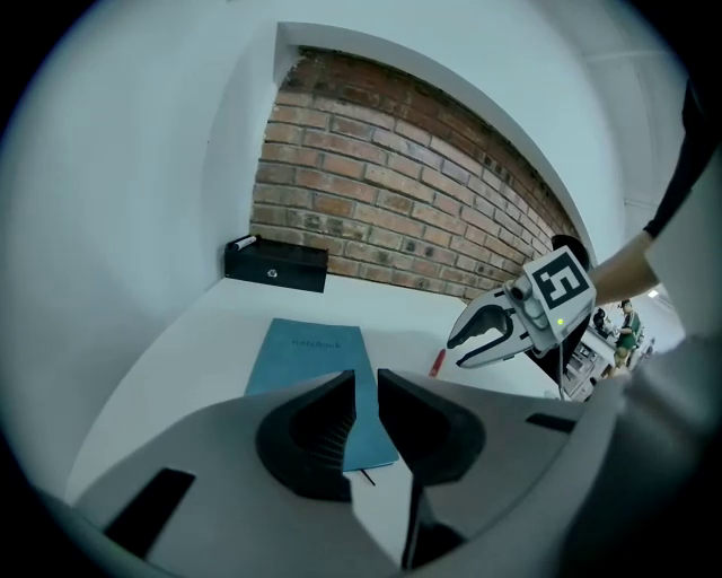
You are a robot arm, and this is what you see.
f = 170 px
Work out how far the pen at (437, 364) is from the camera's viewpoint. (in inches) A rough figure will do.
11 in

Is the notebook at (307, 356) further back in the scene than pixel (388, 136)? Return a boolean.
False

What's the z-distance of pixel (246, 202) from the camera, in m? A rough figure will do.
0.39 m

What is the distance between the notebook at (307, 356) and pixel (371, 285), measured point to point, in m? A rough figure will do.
0.36 m

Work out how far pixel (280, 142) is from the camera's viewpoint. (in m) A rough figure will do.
0.36 m

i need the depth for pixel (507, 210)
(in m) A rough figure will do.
0.57 m

